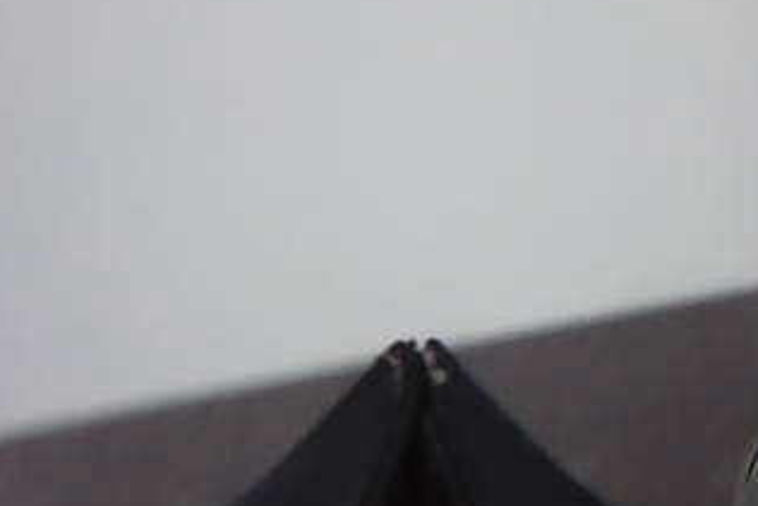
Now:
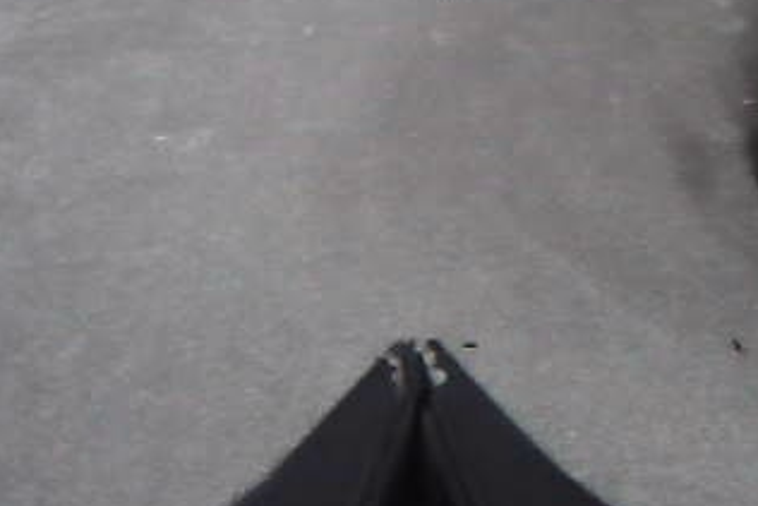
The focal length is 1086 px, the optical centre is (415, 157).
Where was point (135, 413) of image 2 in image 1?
out of view
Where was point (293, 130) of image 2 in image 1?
out of view
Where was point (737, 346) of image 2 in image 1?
out of view
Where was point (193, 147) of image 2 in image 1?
out of view
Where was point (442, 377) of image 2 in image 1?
on the gripper
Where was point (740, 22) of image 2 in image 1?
out of view
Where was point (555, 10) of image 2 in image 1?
out of view
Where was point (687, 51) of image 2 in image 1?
out of view
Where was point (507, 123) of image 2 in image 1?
out of view
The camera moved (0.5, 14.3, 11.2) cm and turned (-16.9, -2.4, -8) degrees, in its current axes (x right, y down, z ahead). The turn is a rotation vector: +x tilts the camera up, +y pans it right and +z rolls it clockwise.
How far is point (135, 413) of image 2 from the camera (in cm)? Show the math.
Match in image 1: out of view, so can't triangulate
Estimated depth ≈ 29.7 cm
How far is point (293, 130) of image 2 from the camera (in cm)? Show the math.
Match in image 1: out of view, so can't triangulate
Estimated depth ≈ 41.8 cm
